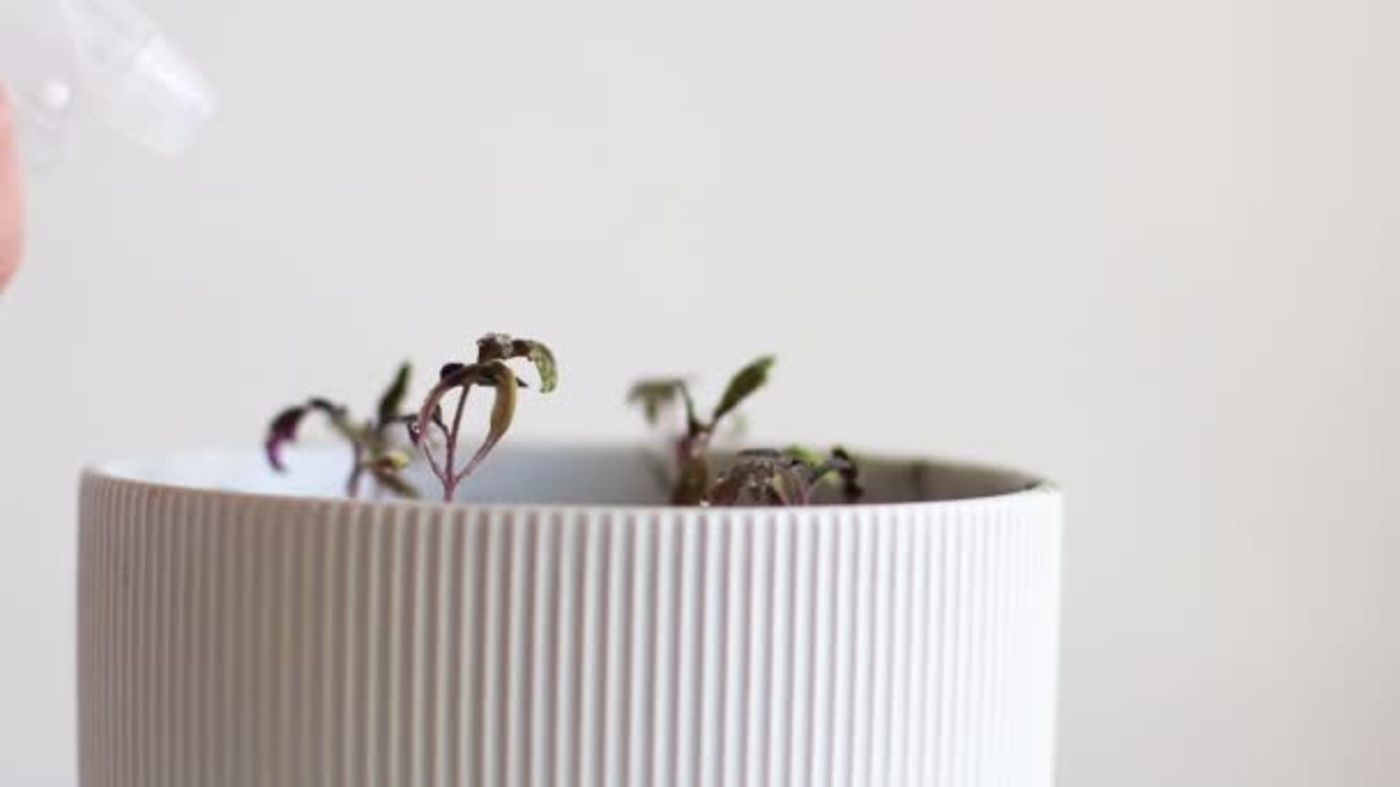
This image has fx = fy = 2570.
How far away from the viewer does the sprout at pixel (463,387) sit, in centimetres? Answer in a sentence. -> From where the picture was taken, the sprout at pixel (463,387) is about 32.8 cm away.
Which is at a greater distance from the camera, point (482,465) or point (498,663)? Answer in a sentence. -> Comparing point (498,663) and point (482,465), the more distant object is point (482,465).
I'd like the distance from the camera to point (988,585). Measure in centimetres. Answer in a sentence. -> In camera coordinates, point (988,585) has a depth of 31.3 cm.
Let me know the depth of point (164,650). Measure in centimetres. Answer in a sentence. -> The depth of point (164,650) is 30.9 cm.
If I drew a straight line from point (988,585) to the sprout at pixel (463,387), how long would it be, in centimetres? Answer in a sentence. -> The vector from point (988,585) to the sprout at pixel (463,387) has a length of 7.2 cm.
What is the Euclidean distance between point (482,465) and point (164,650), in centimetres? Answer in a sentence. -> The distance separating point (482,465) and point (164,650) is roughly 12.3 cm.
